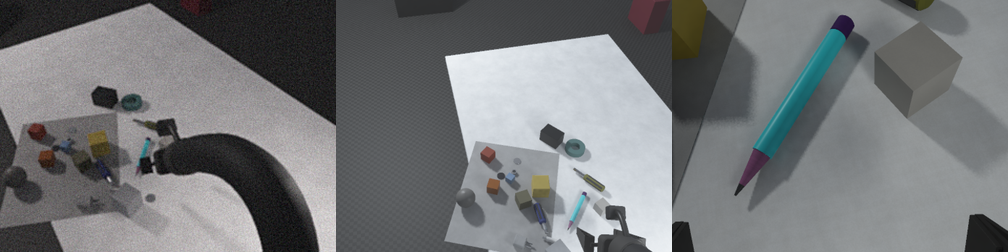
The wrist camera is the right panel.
**Question:** side-to-side offset of the cube at pixel (914, 69) from fingertips
Round it.
**Answer:** 5 centimetres right

**Question:** Estimate how far the marker at pixel (797, 98) sits to the left or right of the gripper tips. Round it.
**Answer:** 2 centimetres left

**Question:** For alignment with the cube at pixel (914, 69), how much vertical motion in the tool frame does the gripper need? Round it.
**Answer:** 5 centimetres up

